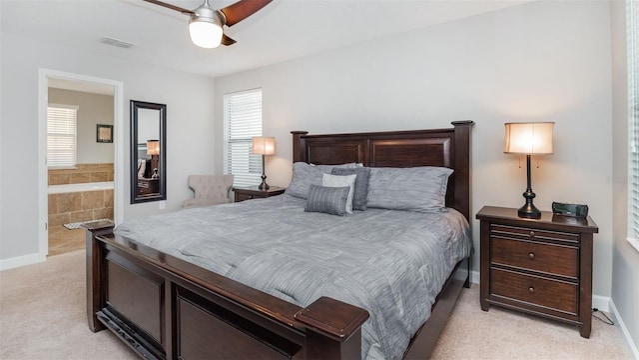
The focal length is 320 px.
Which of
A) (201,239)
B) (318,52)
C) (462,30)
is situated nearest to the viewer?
(201,239)

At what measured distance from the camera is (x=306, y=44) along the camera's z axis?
3.74 m

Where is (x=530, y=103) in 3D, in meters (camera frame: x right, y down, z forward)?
(1.83, -0.66, 2.79)

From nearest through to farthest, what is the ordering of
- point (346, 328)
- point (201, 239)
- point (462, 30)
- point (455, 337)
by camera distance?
point (346, 328) < point (201, 239) < point (455, 337) < point (462, 30)

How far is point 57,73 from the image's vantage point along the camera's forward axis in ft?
12.4

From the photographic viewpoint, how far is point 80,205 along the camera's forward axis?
5.73 meters

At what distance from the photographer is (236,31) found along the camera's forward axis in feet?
11.1

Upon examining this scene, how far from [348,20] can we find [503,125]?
1746mm

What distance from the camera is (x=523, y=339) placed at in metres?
2.14

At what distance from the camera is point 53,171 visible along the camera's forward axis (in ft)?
19.3

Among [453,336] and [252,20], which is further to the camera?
[252,20]

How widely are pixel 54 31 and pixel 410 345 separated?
4.40 m

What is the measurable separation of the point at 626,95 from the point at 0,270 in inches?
228

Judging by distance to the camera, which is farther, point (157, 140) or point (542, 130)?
point (157, 140)

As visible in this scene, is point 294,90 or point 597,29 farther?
point 294,90

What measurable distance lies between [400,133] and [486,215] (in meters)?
1.18

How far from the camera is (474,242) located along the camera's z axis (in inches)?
122

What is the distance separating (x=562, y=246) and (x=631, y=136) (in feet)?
2.71

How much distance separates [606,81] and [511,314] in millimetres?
1950

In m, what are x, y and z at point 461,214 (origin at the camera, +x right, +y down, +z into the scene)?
(1.29, 0.31, 2.91)

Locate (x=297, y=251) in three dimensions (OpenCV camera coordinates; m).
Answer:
(-0.11, 0.35, 1.55)

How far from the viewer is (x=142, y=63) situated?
4461mm

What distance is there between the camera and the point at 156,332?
1724 mm
